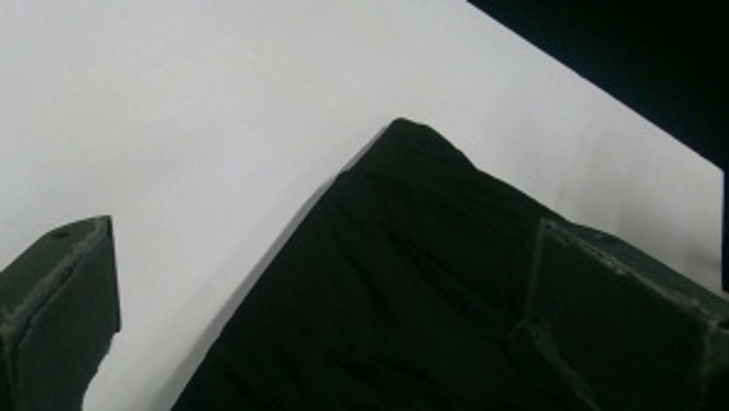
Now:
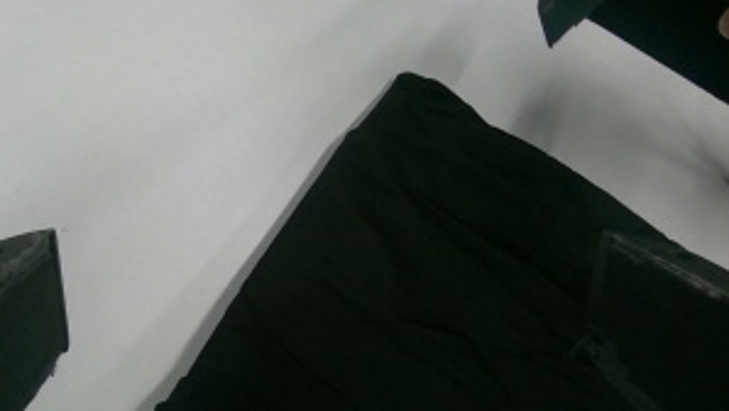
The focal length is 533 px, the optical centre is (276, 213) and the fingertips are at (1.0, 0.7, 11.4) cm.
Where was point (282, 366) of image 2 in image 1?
[261, 410]
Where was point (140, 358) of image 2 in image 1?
[119, 399]
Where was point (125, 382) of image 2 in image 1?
out of view
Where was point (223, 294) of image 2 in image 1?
[204, 335]
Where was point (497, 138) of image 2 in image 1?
[483, 181]
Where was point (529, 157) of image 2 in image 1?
[513, 200]
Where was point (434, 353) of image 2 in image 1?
[410, 400]
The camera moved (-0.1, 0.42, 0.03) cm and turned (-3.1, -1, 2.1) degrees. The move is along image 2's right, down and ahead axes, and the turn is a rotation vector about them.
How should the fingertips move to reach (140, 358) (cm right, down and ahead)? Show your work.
Match in image 1: (119, 399)
Lens distortion: small
Corrected for the turn = (119, 399) rotated by (3.1, 1, -2.1) degrees = (138, 372)
Disparity in y = 372 - 358 = 14 px
Pixels from centre = 372 - 213 = 159 px
Depth = (focal length * move down - pixels from centre * move ahead) / disparity = (533 * 0.42 - 159 * 0.03) / 14 = (223.86 - 4.77) / 14 = 219.09 / 14 = 15.6 cm
Right of the camera = (x - centre x) * depth / focal length = (140 - 276) * 15.6 / 533 = -4.0 cm
Down from the camera = (y - centre y) * depth / focal length = (358 - 213) * 15.6 / 533 = 4.2 cm
Offset = (right, down, depth) - fingertips = (-4.0, 4.2, 15.6) - (1.0, 0.7, 11.4) = (-5.0, 3.5, 4.2) cm
Is that point where the fingertips would close? no
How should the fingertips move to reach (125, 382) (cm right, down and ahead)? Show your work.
Match in image 1: out of view, so can't triangulate
Depth by eye: about 15.3 cm
Right of the camera = (x - centre x) * depth / focal length = (125 - 276) * 15.3 / 533 = -4.3 cm
Down from the camera = (y - centre y) * depth / focal length = (382 - 213) * 15.3 / 533 = 4.9 cm
Offset = (right, down, depth) - fingertips = (-4.3, 4.9, 15.3) - (1.0, 0.7, 11.4) = (-5.3, 4.2, 3.9) cm
Is that point where the fingertips would close? no
